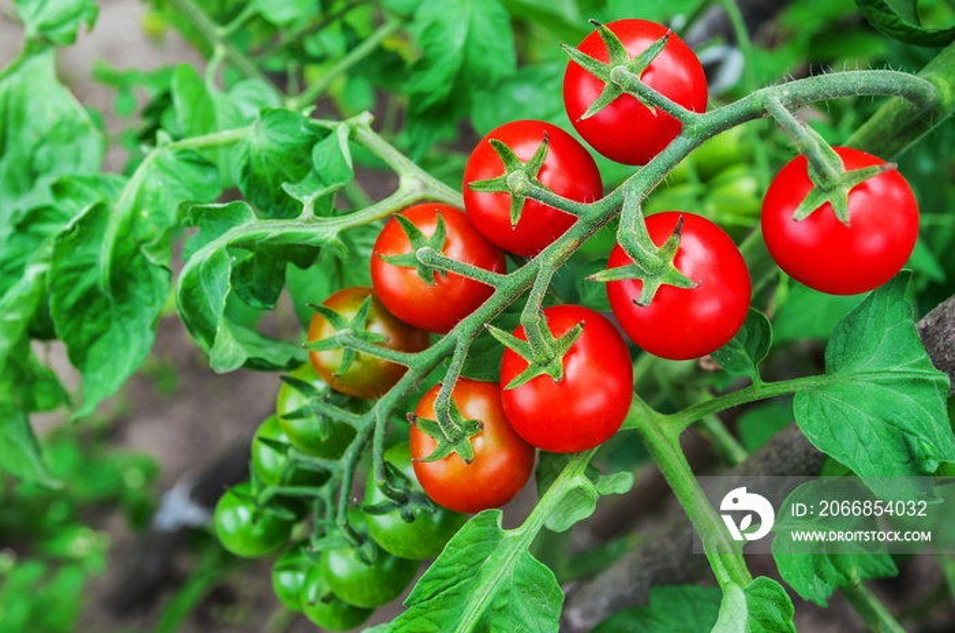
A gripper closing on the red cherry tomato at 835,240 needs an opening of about 0.026 m.
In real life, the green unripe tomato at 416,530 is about 0.024 m long.
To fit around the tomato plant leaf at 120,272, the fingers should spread 0.029 m.
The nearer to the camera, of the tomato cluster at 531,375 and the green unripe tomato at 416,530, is the tomato cluster.
